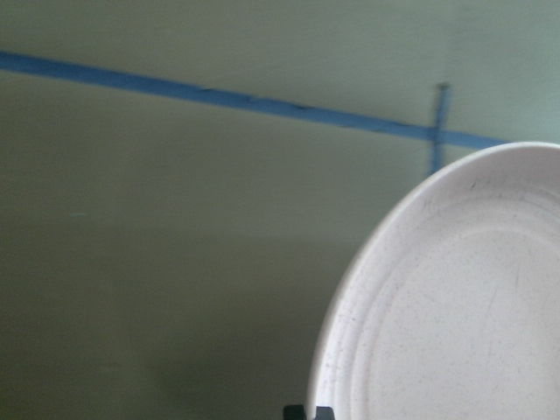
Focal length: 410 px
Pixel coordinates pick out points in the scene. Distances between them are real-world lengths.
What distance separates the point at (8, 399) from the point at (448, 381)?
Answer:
Around 9.3 inches
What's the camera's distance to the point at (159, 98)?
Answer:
Around 10.0 inches
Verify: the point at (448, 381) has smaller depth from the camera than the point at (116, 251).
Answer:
Yes
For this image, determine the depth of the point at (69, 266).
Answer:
Around 9.4 inches
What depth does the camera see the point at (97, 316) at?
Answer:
Around 9.5 inches
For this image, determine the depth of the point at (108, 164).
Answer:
Around 9.6 inches
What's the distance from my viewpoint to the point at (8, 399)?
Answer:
Around 8.9 inches
